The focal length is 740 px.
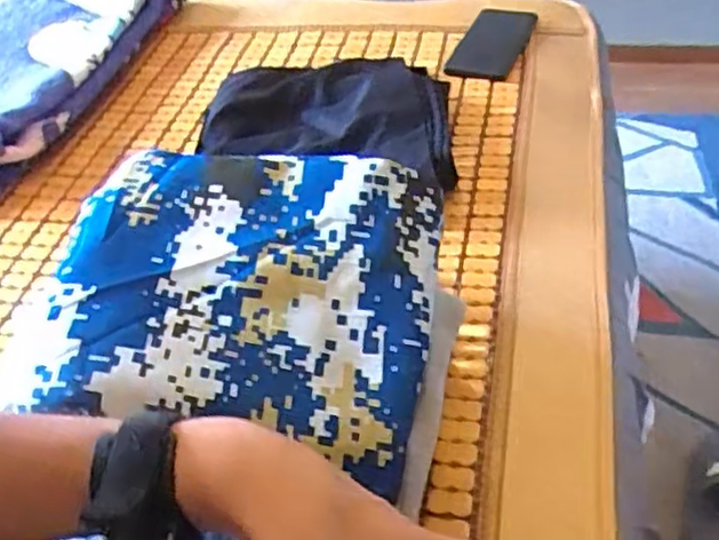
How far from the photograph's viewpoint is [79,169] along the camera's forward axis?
0.813 m

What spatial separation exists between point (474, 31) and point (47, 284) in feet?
2.048

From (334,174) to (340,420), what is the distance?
7.04 inches

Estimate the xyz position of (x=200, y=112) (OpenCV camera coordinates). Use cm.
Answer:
(-19.0, -18.8, 87.3)

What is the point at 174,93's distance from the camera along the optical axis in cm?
91.0

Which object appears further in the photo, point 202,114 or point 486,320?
point 202,114

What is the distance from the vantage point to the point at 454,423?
529 mm

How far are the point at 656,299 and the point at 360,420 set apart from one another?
1.031 m

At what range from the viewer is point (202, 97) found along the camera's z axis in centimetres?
88.6

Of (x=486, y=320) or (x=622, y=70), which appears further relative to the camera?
(x=622, y=70)

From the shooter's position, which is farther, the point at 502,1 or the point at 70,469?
the point at 502,1

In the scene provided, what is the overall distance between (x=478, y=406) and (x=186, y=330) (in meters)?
0.226

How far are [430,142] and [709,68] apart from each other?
1.619m

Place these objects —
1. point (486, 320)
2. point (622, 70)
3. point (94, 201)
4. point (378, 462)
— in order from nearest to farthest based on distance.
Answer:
point (378, 462) → point (94, 201) → point (486, 320) → point (622, 70)

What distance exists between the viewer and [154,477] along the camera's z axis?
32.2 centimetres

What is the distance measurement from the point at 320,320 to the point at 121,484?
0.161 metres

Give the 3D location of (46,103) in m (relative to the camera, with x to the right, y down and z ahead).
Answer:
(-0.358, -0.190, 0.834)

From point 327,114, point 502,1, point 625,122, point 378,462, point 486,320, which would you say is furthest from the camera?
point 625,122

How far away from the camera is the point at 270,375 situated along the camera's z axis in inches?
16.45

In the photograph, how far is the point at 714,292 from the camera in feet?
4.376

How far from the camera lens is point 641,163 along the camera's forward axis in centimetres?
161.1

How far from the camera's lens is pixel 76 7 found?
1.007 m

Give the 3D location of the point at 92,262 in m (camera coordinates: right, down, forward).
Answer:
(-0.163, -0.005, 0.448)
